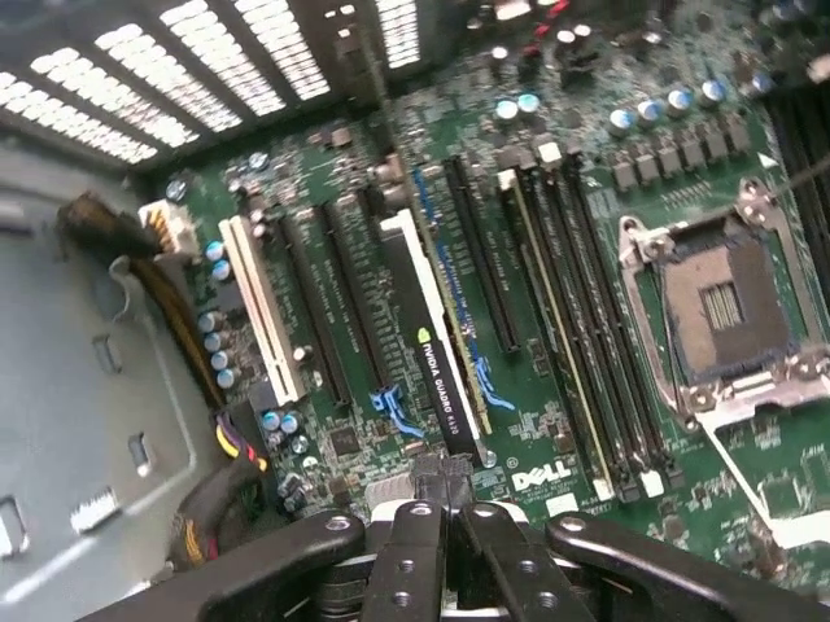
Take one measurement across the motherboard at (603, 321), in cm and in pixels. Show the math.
Real size ~ 27.5 cm
Opposite edges: (228, 404), (820, 274)
Size in the image = sqrt((820 - 228)**2 + (404 - 274)**2) = 606 px
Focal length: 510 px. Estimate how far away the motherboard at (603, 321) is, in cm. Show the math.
Depth = focal length * real size / size in the image = 510 * 27.5 / 606 = 23.1 cm
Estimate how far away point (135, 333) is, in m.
0.203
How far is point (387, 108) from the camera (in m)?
0.163
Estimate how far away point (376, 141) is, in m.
0.233
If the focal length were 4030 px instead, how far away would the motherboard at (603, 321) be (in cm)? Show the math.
Depth = focal length * real size / size in the image = 4030 * 27.5 / 606 = 182.9 cm
